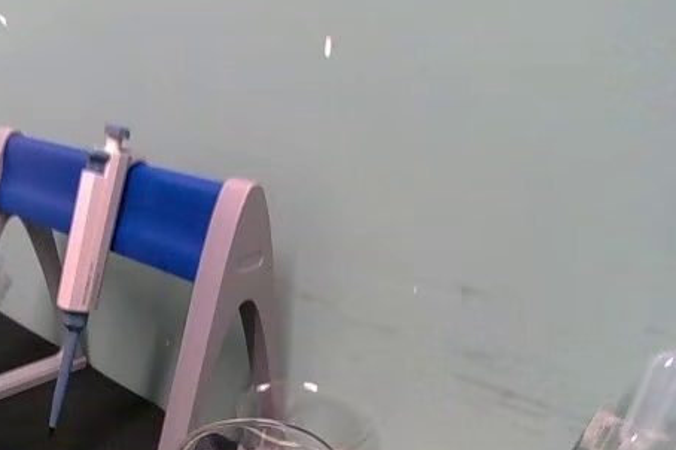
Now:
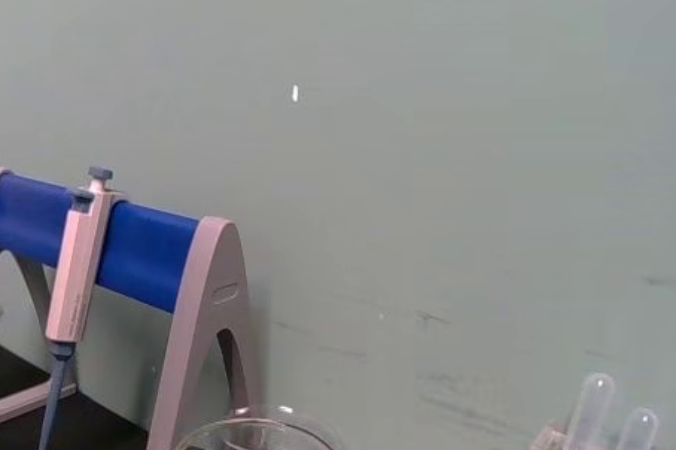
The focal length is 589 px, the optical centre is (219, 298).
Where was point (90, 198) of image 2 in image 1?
[105, 158]
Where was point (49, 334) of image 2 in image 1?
[61, 303]
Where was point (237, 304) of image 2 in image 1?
[262, 274]
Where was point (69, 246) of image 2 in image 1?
[83, 209]
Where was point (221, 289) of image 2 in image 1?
[245, 257]
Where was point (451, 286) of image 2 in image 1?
[497, 256]
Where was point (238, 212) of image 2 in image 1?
[264, 175]
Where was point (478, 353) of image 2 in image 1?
[524, 329]
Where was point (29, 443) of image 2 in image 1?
[38, 417]
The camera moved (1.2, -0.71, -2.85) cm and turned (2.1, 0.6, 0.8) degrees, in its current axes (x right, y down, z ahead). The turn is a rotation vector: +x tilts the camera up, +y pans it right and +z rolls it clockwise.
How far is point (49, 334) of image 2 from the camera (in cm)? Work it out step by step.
In image 1: (61, 303)
Lens distortion: small
Corrected for the turn = (61, 303) rotated by (-2.1, -0.6, -0.8) degrees = (54, 327)
Disparity in y = 327 − 334 = -7 px, too small to triangulate
Depth by eye ≈ 45.6 cm
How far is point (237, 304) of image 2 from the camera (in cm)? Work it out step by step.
In image 1: (262, 274)
Lens distortion: small
Corrected for the turn = (262, 274) rotated by (-2.1, -0.6, -0.8) degrees = (256, 295)
Disparity in x = 256 − 237 = 19 px
Pixels from centre = 256 − 219 = 37 px
Depth = (focal length × move right − pixels from centre × move ahead) ÷ disparity = (589 × 1.2 − 37 × (-2.85)) ÷ 19 = (706.8 − (-105.45)) ÷ 19 = 812.25 ÷ 19 = 42.8 cm
